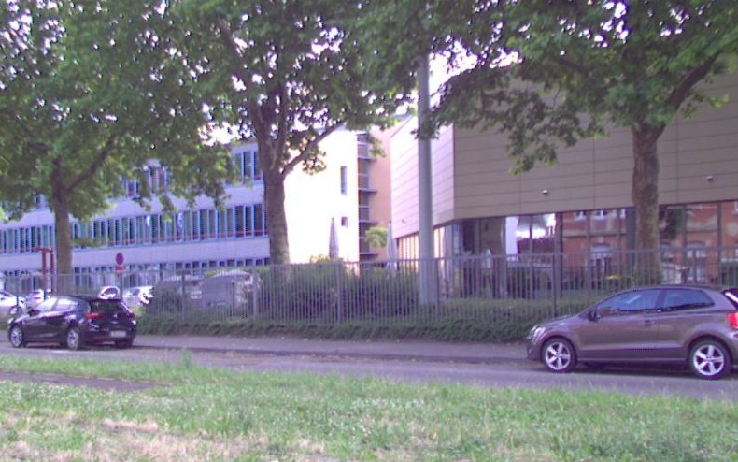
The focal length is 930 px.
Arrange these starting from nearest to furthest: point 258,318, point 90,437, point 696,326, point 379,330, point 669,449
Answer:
point 669,449 → point 90,437 → point 696,326 → point 379,330 → point 258,318

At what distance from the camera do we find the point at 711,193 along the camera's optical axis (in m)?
26.3

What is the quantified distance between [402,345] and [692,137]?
411 inches

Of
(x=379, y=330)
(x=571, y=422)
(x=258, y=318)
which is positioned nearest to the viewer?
(x=571, y=422)

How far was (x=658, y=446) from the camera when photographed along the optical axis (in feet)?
23.8

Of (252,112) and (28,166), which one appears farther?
(28,166)

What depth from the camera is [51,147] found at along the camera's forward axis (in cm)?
2987

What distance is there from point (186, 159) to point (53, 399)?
19536 mm

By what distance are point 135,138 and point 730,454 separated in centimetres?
2886

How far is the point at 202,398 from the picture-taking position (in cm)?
1157

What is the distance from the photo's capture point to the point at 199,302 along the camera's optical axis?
3067cm

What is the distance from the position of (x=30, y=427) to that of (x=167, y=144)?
21.2m

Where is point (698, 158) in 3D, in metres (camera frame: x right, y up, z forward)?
(9.05, 1.91, 26.54)

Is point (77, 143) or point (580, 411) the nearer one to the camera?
point (580, 411)

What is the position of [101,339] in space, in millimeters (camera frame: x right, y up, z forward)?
(-6925, -2696, 23582)

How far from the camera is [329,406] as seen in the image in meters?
10.4

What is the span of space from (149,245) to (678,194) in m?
42.2

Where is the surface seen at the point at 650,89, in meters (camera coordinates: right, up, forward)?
(4.58, 2.23, 15.73)

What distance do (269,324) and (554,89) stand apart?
383 inches

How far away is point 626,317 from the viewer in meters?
15.2

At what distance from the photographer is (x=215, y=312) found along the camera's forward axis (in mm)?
28546

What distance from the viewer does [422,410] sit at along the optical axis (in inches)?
395

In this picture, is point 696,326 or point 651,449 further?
point 696,326
